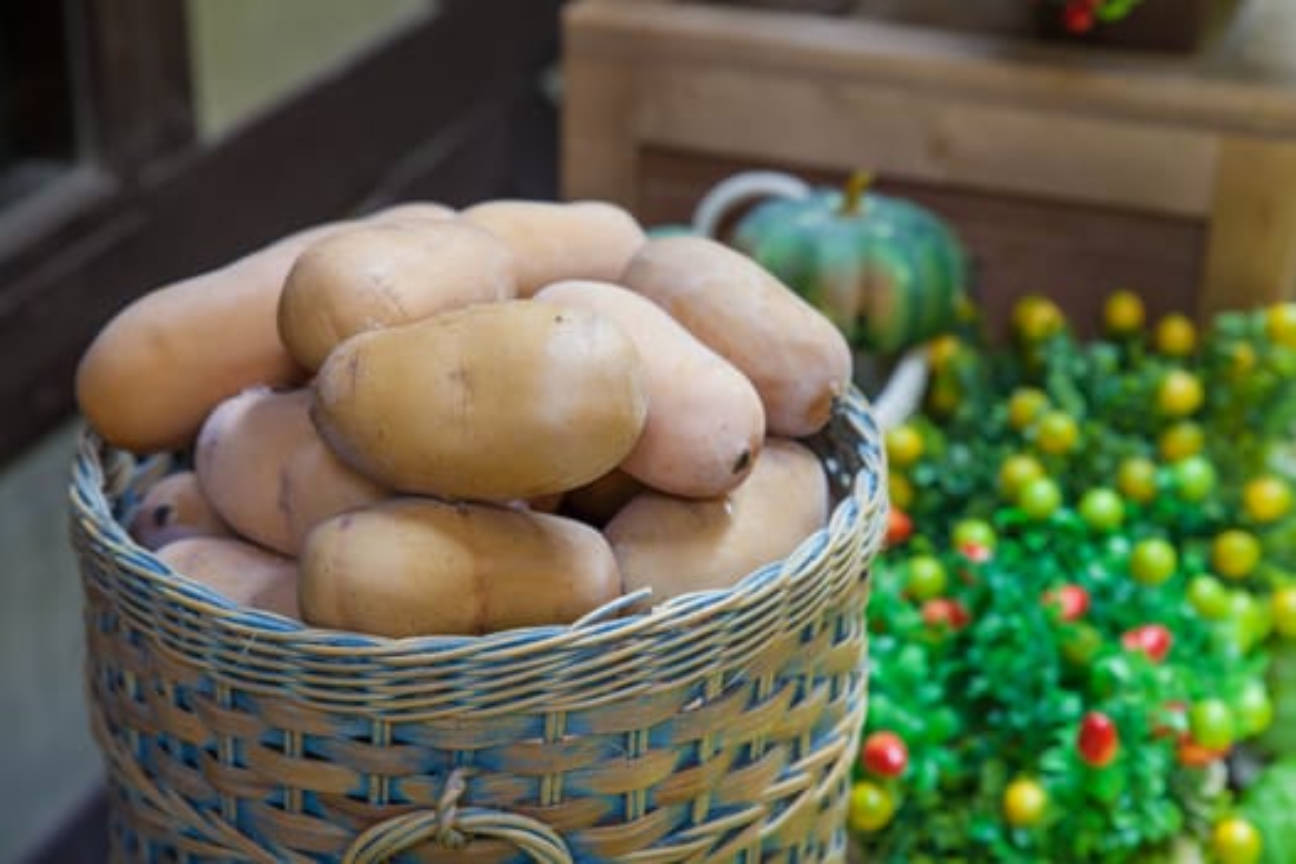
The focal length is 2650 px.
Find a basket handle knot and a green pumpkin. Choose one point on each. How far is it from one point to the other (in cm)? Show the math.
Basket handle knot: pixel (450, 813), depth: about 111.8 cm
Green pumpkin: pixel (862, 262), depth: about 178.1 cm
Gap across the image: about 35.7 cm
Depth gap = 178.1 - 111.8 = 66.3 cm
Straight-line distance = sqrt(gap across the image^2 + depth gap^2) = sqrt(35.7^2 + 66.3^2) = 75.3 cm
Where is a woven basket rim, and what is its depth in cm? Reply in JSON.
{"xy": [462, 645], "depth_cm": 109.1}
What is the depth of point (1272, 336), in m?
1.71
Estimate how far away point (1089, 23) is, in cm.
192.4
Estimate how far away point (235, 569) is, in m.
1.20
